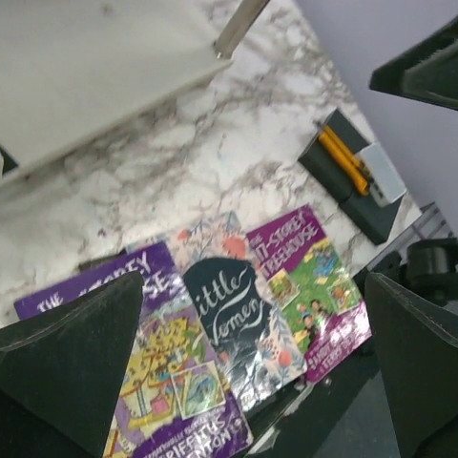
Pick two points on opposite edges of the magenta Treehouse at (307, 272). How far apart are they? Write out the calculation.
Real size ~ 19.8 cm
Opposite edges: (284, 216), (342, 359)
Size in pixels = sqrt((342 - 284)**2 + (359 - 216)**2) = 154 px
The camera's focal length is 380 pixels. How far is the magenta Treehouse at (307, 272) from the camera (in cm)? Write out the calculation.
Distance from the camera = focal length * real size / size in pixels = 380 * 19.8 / 154 = 48.9 cm
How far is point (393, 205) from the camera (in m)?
0.671
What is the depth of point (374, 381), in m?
0.526
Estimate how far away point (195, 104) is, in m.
0.518
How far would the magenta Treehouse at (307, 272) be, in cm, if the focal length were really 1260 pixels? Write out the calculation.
Distance from the camera = focal length * real size / size in pixels = 1260 * 19.8 / 154 = 162.0 cm
